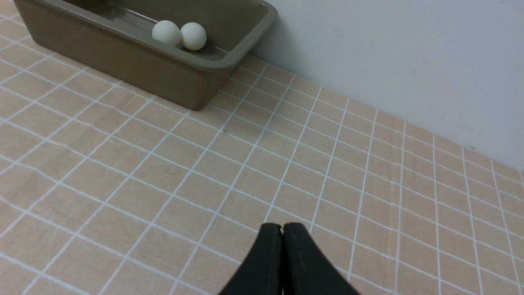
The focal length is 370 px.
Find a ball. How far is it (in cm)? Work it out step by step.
Pixel: (193, 32)
Edge pixels: (181, 36), (206, 36)
Size in pixels = 206 - 181 = 25 px
Physical size: about 3.7 cm
Depth = focal length * physical size / size in pixels = 370 * 3.7 / 25 = 54.8 cm
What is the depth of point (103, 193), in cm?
36.0
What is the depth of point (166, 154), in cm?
41.7
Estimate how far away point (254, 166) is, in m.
0.442
